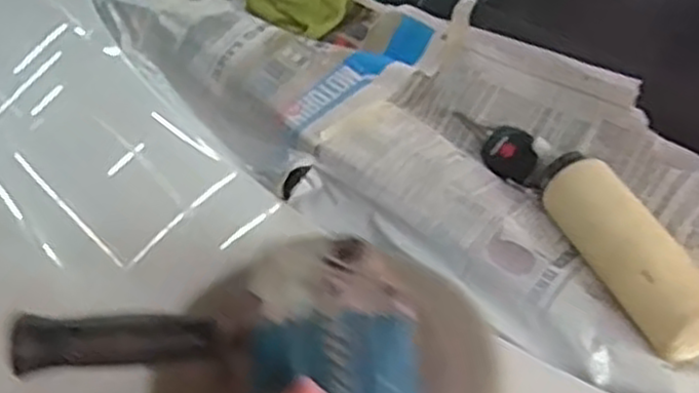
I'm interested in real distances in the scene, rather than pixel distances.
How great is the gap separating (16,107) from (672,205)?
182.2cm

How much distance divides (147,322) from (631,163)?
385 millimetres

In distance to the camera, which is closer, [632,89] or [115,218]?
[632,89]

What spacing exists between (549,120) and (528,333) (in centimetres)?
19.8

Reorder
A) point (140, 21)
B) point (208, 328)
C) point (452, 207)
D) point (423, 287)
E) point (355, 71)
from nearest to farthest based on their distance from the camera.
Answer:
point (208, 328) < point (423, 287) < point (452, 207) < point (355, 71) < point (140, 21)

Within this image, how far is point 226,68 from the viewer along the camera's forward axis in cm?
79.0

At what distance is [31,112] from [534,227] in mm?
1788

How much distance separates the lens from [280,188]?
2.211 feet

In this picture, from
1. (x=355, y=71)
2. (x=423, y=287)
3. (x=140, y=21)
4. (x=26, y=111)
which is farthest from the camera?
(x=26, y=111)

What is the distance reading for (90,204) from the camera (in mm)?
2245

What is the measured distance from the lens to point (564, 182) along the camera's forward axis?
22.33 inches

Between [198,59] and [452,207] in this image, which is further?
[198,59]

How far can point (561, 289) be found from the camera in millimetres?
547

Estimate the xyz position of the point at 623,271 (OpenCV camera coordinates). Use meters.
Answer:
(0.182, 0.051, 0.523)

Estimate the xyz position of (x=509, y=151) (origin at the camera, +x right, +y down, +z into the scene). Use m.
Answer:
(0.128, -0.036, 0.633)

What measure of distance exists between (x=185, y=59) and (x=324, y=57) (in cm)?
18.3

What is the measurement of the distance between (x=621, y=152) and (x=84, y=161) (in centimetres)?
187.9

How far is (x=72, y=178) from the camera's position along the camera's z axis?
2.19 m

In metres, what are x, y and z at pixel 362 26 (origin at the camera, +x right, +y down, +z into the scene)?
(0.012, -0.169, 0.781)

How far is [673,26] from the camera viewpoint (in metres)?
0.91

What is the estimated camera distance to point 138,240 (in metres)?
2.27

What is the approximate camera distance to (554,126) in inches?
25.49

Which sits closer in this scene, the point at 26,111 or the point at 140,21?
the point at 140,21
